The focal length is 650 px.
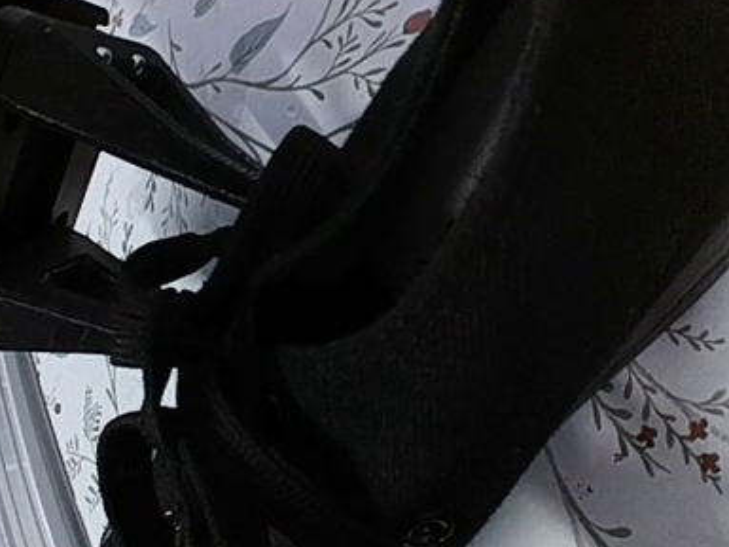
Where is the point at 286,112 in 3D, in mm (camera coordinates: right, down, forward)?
(-23, -49, 191)

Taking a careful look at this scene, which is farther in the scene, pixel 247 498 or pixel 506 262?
pixel 247 498

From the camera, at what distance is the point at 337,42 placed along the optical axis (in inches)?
7.11

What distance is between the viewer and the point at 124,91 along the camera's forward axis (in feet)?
0.443

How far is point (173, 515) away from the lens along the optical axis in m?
0.137

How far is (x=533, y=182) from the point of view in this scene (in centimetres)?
6.7

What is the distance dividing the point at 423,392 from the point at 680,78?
0.048 meters

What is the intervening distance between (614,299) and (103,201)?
252mm

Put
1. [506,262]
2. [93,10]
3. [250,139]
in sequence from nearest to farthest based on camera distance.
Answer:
[506,262], [93,10], [250,139]

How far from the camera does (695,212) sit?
7.0cm

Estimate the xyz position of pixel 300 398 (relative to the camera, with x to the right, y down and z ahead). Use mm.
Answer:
(-9, 17, 89)

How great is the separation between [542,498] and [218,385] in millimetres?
69

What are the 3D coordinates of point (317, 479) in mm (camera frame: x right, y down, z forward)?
(-7, 30, 90)

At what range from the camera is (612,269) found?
0.072 m

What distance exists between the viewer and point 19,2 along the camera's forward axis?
0.462 feet

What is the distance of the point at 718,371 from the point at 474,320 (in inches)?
2.33

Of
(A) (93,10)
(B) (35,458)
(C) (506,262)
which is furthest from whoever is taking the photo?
(B) (35,458)

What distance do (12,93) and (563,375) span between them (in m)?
0.132

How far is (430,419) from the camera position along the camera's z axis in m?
0.080

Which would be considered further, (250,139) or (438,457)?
(250,139)

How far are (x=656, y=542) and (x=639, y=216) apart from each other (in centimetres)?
7.1

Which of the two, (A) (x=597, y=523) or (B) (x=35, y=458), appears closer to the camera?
(A) (x=597, y=523)

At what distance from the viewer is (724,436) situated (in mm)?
100
